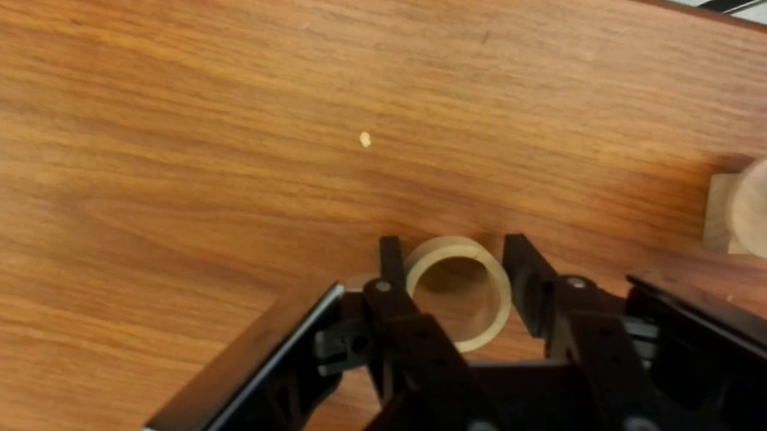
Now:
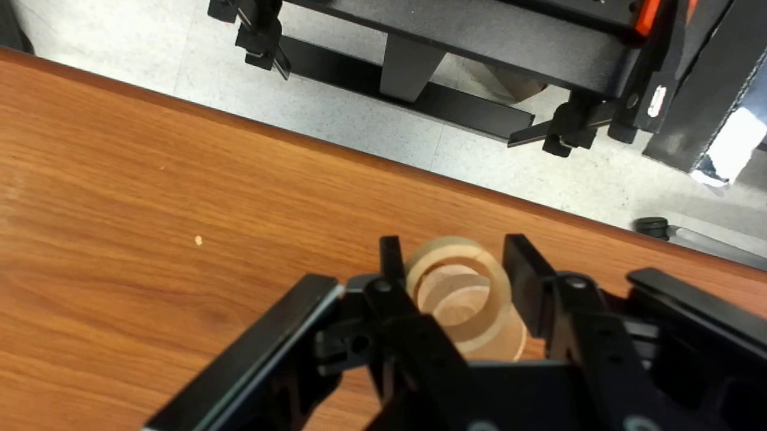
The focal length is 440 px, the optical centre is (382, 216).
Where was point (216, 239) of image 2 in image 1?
[392, 136]
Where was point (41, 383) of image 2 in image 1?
[148, 360]
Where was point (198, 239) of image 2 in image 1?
[364, 138]
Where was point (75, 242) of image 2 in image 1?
[180, 152]
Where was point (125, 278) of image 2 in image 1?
[258, 203]
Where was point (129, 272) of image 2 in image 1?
[263, 194]
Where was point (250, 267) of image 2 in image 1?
[444, 176]
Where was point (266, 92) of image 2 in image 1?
hidden
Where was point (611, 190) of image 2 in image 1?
hidden
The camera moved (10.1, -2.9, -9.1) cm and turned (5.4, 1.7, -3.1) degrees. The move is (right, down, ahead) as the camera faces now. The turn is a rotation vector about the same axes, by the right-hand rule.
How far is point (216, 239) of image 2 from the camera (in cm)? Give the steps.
Same point in image 1: (392, 136)
Lens distortion: small
Without the rotation = (392, 136) rotated by (-5.4, -1.7, 3.1) degrees = (382, 179)
Disparity in x = 382 - 216 = 166 px
Pixels from centre = 382 - 382 = 0 px
Depth = (focal length * move right - pixels from centre * move ahead) / disparity = (440 * 10.1 - 0 * (-9.1)) / 166 = (4444 - 0) / 166 = 4444 / 166 = 26.8 cm
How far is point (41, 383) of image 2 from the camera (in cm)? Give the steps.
Same point in image 1: (148, 360)
Lens distortion: small
Without the rotation = (148, 360) rotated by (-5.4, -1.7, 3.1) degrees = (113, 396)
Disparity in x = 113 - 41 = 72 px
Pixels from centre = 113 - 382 = -269 px
Depth = (focal length * move right - pixels from centre * move ahead) / disparity = (440 * 10.1 - (-269) * (-9.1)) / 72 = (4444 - 2447.9) / 72 = 1996.1 / 72 = 27.7 cm
